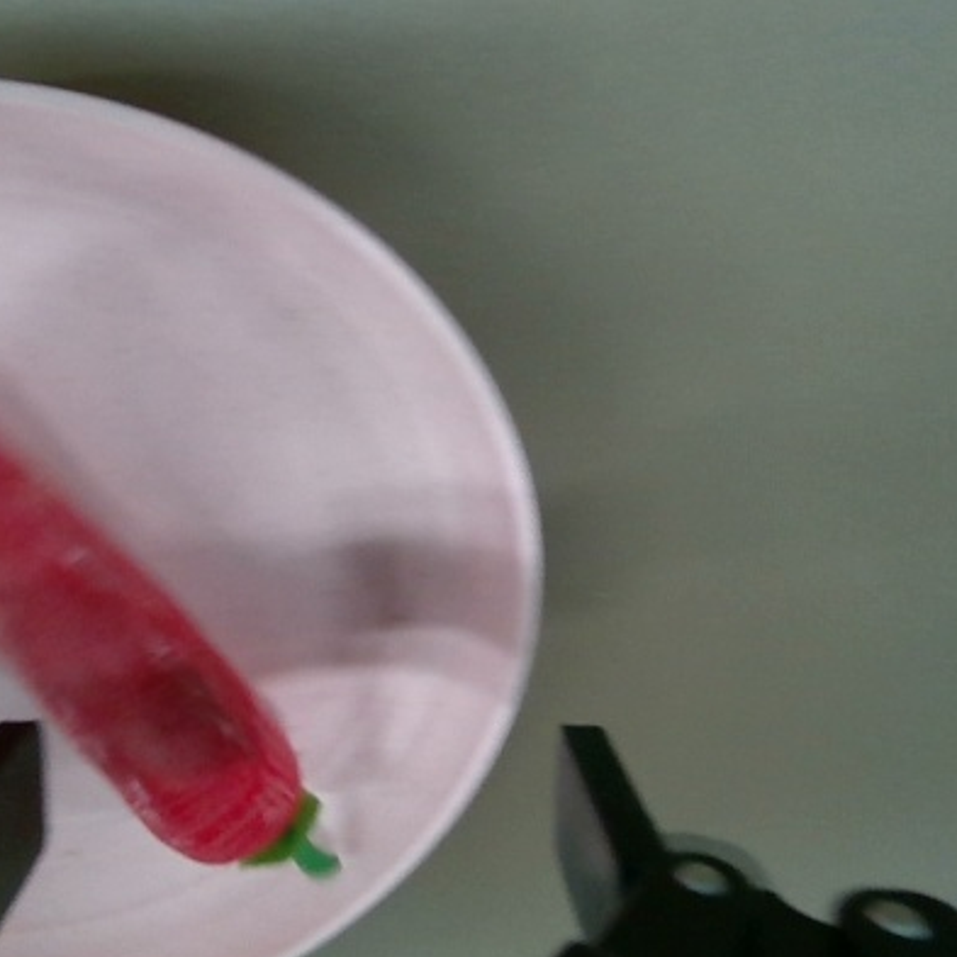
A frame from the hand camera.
**Question:** If the red chili pepper at column 40, row 556 slid straight toward the gripper, which way would it move across this image, right or left?
(a) right
(b) left
**Answer:** (a)

**Question:** Does hugging the right side of the frame give more or less clearance from the red chili pepper at column 40, row 556 than hugging the left side?
(a) more
(b) less
**Answer:** (a)

